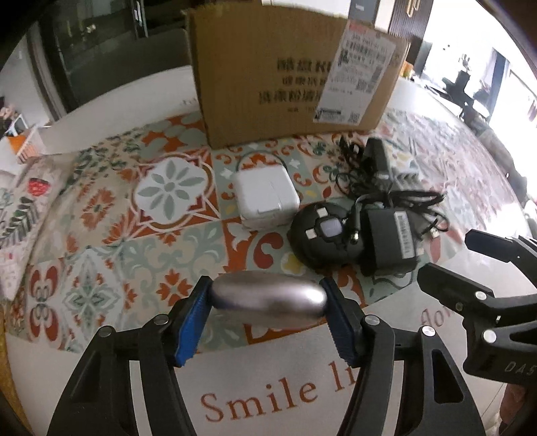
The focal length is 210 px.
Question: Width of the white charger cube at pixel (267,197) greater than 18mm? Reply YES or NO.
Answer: YES

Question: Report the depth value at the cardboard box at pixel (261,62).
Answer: 13.1cm

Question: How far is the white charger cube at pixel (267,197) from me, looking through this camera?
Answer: 14.8cm

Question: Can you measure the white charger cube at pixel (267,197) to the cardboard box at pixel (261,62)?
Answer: 11.7cm

